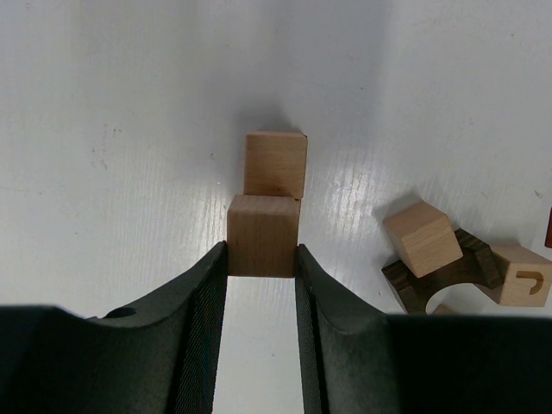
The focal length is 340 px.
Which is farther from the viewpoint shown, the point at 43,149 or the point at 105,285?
the point at 105,285

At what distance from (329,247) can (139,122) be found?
141 millimetres

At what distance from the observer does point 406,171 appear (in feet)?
0.689

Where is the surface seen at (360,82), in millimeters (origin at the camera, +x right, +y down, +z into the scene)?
(49, -74, 195)

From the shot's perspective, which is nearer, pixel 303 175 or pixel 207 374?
pixel 207 374

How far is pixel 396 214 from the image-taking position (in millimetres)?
217

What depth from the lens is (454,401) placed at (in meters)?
0.029

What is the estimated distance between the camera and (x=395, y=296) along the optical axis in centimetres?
22.5

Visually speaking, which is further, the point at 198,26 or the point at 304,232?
the point at 304,232

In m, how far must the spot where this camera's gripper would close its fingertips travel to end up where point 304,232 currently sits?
0.075

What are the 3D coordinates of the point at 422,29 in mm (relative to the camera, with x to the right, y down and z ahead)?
(83, -101, 188)

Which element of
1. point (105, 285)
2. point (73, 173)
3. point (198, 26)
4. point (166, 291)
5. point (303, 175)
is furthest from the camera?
point (105, 285)

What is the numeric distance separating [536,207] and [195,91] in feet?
0.750

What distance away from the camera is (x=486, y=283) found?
202 millimetres

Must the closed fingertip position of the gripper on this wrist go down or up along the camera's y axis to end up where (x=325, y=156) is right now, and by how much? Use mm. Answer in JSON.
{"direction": "up", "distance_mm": 50}

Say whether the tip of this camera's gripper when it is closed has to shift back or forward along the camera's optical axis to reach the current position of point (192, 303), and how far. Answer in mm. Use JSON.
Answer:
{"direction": "back", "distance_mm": 62}

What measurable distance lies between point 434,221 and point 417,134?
55 millimetres

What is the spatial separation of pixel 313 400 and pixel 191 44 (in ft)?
0.602

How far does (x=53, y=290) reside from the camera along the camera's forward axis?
22.7 cm

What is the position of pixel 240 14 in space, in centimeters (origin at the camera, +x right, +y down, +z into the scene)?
(-1.9, -10.7, 18.3)

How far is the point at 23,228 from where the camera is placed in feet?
0.704

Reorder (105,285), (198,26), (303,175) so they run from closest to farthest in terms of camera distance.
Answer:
(303,175) → (198,26) → (105,285)

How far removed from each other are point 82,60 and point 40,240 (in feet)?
0.381

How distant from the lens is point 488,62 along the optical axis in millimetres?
193

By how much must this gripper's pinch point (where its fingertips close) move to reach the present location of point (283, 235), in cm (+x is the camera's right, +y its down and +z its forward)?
(1.0, -0.7, -0.4)

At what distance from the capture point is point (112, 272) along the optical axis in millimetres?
224
